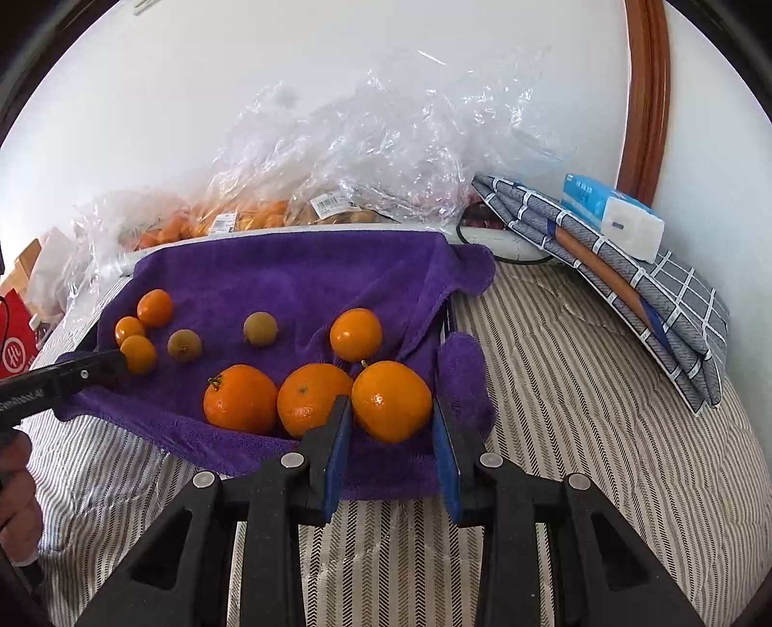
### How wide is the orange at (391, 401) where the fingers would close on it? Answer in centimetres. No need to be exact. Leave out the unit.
3

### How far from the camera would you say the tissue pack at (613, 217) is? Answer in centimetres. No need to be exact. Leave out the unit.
23

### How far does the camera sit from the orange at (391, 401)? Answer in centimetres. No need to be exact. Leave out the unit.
11

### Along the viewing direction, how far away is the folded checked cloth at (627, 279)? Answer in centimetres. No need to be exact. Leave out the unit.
18

